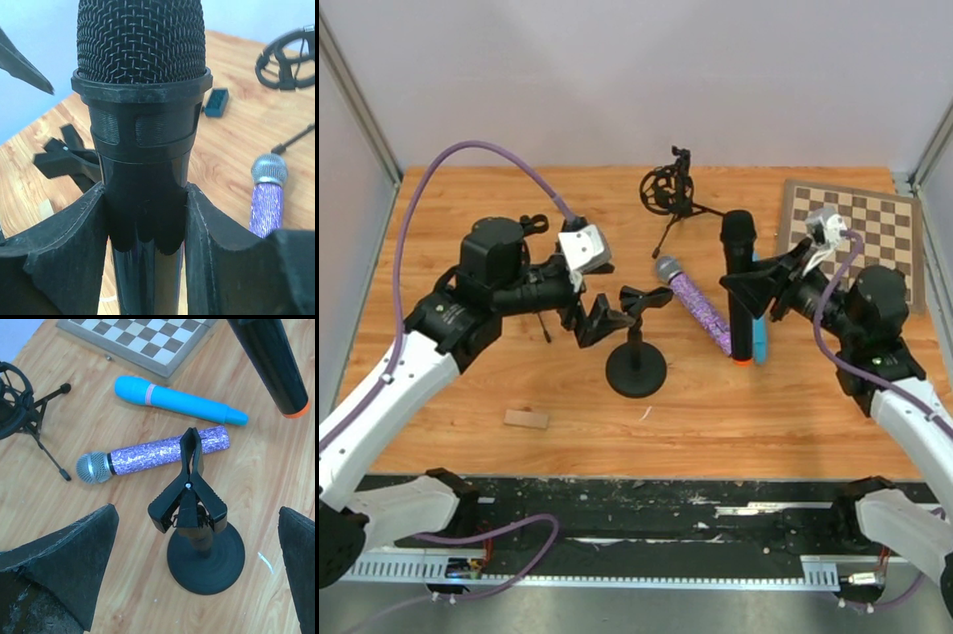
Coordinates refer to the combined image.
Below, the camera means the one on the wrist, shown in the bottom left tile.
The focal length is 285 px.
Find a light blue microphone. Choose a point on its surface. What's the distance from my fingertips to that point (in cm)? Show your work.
Where the fingertips would meet: pixel (196, 512), depth ≈ 14.9 cm
Light blue microphone: pixel (178, 397), depth ≈ 47.5 cm
Forward = object depth - fingertip depth = 47.5 - 14.9 = 32.6 cm
Right of the fingertips ≈ -3.3 cm
Down from the fingertips ≈ -15.4 cm
Total distance = √(forward² + right² + down²) = √(32.6² + (-3.3)² + (-15.4)²) = 36.2 cm
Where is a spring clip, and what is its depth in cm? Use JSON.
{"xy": [187, 491], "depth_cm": 19.1}
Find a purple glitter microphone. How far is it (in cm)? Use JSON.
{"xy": [161, 454], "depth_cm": 43.6}
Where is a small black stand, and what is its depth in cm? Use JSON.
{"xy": [204, 557], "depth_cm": 38.3}
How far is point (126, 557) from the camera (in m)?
0.412
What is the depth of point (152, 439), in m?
0.485
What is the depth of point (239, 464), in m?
0.457
